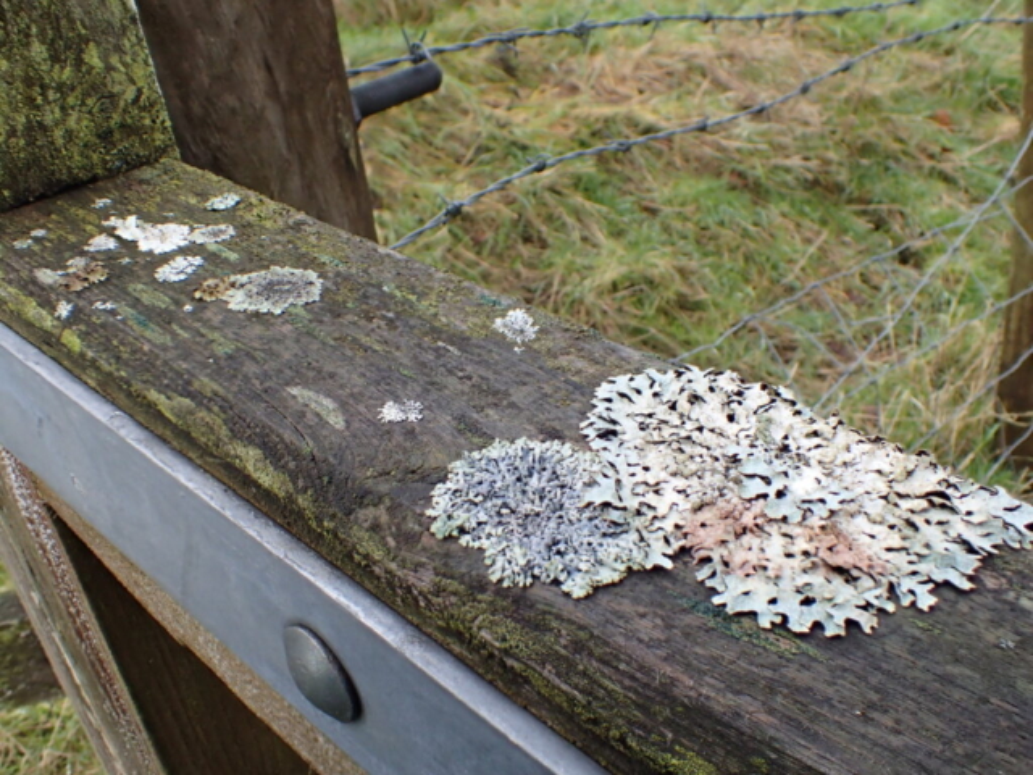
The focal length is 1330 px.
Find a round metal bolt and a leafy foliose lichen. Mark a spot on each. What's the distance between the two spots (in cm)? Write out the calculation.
Round metal bolt: at (320, 674), depth ≈ 33.1 cm
Leafy foliose lichen: at (538, 517), depth ≈ 31.2 cm
Gap across the image ≈ 6.7 cm
Depth gap = 33.1 − 31.2 = 1.9 cm
Distance = √(gap across the image² + depth gap²) = √(6.7² + 1.9²) = 7.0 cm
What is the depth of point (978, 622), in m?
0.283
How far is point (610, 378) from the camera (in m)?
0.351
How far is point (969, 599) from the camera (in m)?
0.288
